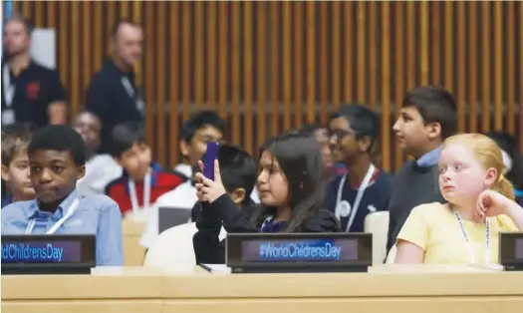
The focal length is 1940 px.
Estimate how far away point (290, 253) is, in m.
4.576
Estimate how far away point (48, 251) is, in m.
4.548
